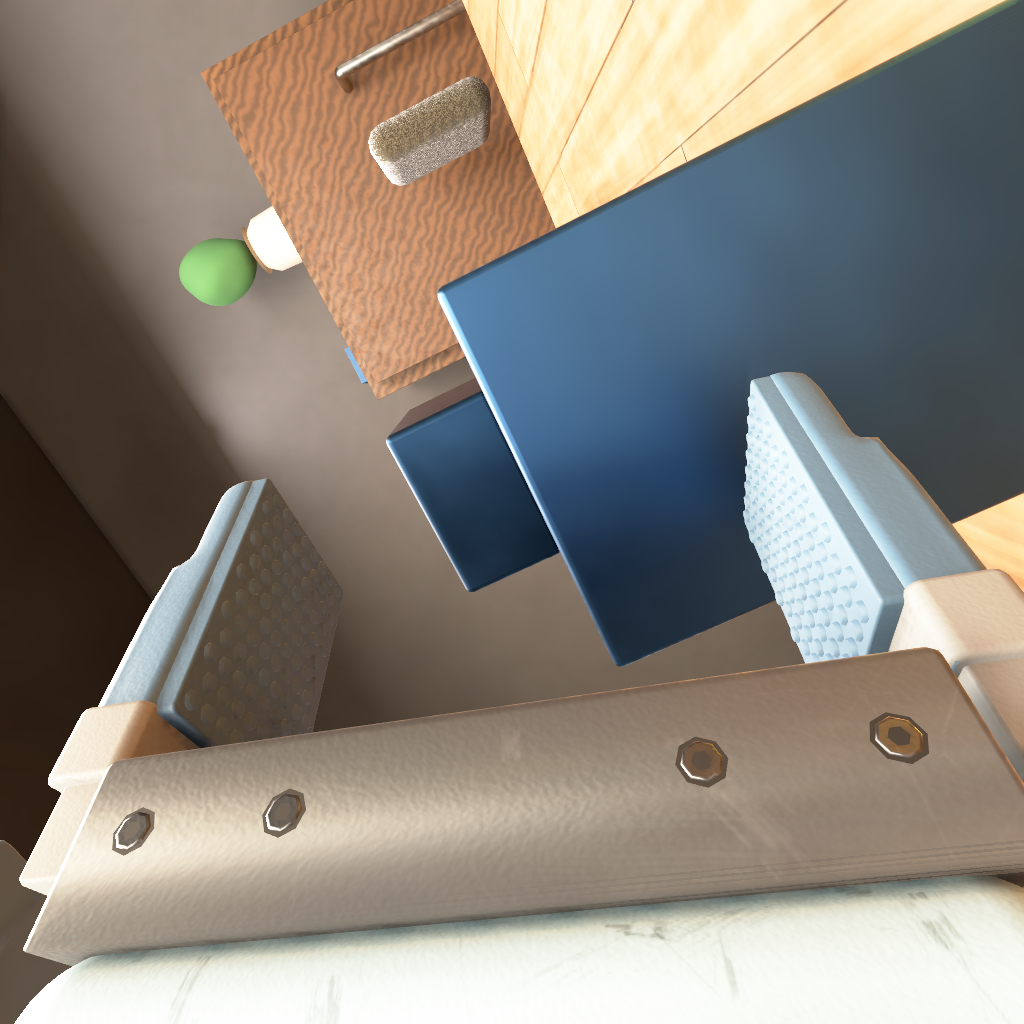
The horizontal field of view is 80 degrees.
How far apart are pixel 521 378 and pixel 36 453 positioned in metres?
3.80

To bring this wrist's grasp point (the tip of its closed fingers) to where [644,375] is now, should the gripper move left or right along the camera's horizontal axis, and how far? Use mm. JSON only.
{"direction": "right", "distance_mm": 27}

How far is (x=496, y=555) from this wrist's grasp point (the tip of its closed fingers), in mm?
42

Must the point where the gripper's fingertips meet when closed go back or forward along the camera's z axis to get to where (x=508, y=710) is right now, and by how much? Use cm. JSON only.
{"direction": "back", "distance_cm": 6.4}

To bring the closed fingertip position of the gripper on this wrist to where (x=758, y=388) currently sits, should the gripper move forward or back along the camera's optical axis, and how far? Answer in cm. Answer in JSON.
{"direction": "back", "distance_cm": 2.2}

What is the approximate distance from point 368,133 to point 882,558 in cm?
252.8

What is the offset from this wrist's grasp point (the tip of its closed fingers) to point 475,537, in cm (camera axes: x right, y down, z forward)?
(-1.1, 1.0, 3.7)

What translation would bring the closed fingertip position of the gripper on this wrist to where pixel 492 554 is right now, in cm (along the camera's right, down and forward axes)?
(-0.7, 1.4, 3.8)

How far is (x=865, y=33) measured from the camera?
1.009 feet

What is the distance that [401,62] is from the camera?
2094 mm

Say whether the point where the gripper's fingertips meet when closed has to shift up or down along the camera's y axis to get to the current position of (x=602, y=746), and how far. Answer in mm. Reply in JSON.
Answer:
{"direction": "down", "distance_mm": 26}

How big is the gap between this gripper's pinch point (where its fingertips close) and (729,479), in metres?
0.05

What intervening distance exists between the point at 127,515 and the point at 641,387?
3.73 meters

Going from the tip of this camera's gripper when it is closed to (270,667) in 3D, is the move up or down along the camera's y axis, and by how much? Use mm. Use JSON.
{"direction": "down", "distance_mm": 31}

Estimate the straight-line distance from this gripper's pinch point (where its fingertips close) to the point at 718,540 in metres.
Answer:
0.05

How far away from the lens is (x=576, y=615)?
11.603 feet

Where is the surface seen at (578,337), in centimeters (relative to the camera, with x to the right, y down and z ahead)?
(1.4, -3.7, 12.9)

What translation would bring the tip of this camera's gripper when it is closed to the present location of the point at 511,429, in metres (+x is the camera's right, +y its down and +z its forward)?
(-0.001, -0.016, 0.003)

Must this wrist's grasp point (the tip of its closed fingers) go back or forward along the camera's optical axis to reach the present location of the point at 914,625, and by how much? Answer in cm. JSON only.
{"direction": "back", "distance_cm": 5.8}

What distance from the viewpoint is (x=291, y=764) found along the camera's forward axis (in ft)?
0.23
